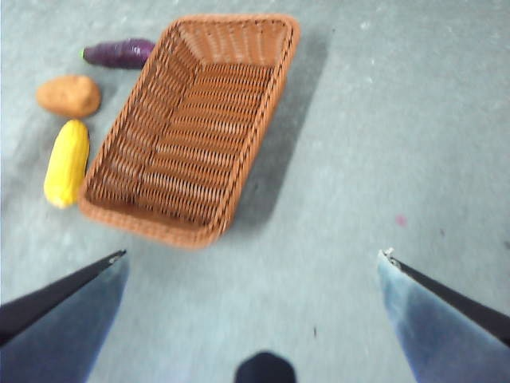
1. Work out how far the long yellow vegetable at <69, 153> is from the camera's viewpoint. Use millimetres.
It's 479 mm away.
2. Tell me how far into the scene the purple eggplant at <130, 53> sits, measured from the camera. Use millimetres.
About 534 mm.
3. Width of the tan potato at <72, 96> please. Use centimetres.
Around 6.0 cm, I'd say.
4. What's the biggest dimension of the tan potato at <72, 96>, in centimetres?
I'd guess 9.4 cm.
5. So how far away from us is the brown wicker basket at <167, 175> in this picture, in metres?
Close to 0.451 m.
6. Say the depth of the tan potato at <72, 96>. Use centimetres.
That's 51.3 cm.
